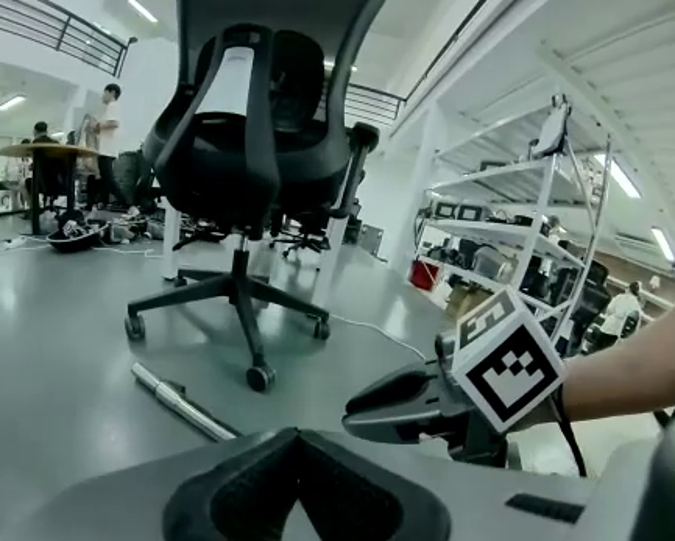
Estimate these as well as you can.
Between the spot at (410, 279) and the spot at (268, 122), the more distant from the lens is the spot at (410, 279).
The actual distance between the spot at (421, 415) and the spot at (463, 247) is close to 9.5 feet.
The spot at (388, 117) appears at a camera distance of 17.4 feet.
